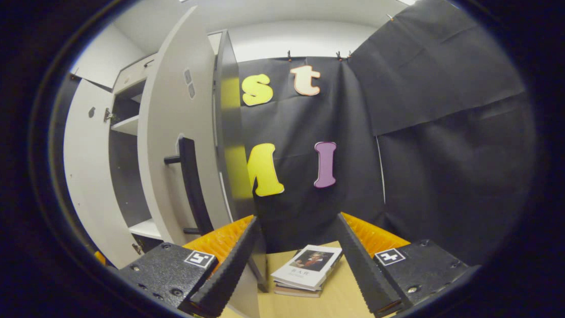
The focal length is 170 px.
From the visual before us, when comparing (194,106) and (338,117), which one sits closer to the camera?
(194,106)

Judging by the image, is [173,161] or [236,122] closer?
[173,161]

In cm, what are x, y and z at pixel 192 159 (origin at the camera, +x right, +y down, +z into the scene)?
(-9.5, 0.2, 15.3)

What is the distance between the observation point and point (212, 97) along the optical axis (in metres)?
0.341

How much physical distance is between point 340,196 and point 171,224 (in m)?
0.874

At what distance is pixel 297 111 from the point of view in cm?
85.8

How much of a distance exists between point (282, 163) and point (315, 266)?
1.903ft

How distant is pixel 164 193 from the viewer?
13.3 centimetres

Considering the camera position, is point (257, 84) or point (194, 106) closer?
point (194, 106)

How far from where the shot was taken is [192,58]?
20.9 centimetres

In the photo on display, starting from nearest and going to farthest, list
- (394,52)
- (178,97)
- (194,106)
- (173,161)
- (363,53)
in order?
(173,161)
(178,97)
(194,106)
(394,52)
(363,53)

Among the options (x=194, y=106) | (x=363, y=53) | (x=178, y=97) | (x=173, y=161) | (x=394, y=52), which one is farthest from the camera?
(x=363, y=53)

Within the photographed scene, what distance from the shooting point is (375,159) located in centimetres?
82.3

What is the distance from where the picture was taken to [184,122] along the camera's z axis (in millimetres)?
204

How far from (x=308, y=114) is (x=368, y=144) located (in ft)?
1.292

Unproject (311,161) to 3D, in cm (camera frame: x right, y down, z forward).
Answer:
(15.2, 1.5, 85.5)

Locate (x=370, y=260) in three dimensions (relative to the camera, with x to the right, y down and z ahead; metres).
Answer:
(0.048, 0.066, 0.065)

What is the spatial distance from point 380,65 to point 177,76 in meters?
0.930

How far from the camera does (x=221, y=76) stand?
0.354 m

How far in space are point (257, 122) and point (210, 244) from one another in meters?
0.825

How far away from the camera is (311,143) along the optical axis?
2.814 feet

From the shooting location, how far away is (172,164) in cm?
16.2

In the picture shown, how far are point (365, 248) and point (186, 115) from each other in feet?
0.906
